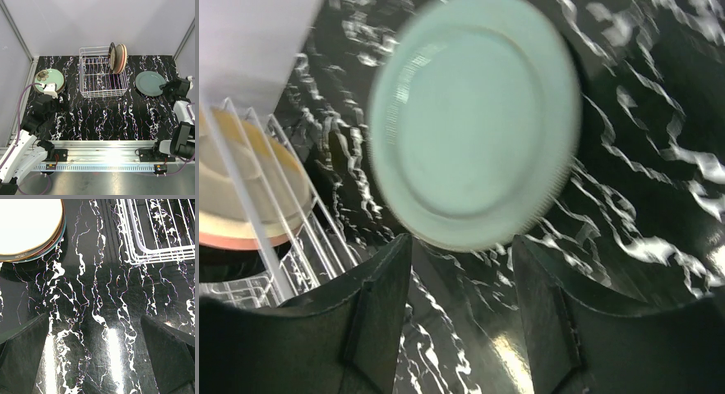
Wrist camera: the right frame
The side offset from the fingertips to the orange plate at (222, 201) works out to 0.237 m left.
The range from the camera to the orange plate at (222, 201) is 0.313 m.
